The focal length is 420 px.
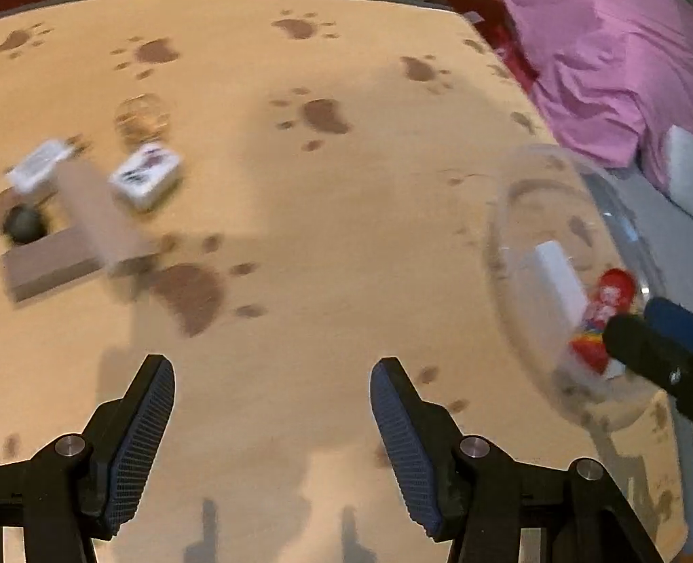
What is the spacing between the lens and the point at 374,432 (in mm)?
220

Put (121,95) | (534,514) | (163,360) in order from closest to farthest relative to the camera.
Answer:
(534,514), (163,360), (121,95)

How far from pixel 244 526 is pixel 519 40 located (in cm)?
152.3

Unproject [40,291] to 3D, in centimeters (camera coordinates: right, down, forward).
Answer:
(-17.4, 0.8, 19.4)

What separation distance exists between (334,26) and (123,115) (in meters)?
0.247

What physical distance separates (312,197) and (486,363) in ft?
0.519

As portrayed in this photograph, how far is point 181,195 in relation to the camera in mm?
250

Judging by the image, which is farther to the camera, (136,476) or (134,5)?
(134,5)

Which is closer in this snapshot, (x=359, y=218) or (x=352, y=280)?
(x=352, y=280)

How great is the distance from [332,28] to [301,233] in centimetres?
26.4

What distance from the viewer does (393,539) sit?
19.6 cm

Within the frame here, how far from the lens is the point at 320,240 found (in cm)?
26.3

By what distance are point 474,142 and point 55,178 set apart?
0.337 metres

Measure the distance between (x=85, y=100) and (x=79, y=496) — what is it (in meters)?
0.317

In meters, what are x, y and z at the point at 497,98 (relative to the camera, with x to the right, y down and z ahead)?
(0.171, -0.191, 0.404)

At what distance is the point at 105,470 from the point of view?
66 millimetres

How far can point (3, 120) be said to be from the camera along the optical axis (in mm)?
234

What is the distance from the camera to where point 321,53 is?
35.5 centimetres

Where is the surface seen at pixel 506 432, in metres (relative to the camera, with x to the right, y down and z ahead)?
(0.104, 0.094, 0.240)

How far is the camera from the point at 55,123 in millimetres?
247

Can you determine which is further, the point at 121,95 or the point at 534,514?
the point at 121,95

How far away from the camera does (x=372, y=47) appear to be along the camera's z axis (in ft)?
1.255

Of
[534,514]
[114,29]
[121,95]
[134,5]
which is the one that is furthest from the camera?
[134,5]
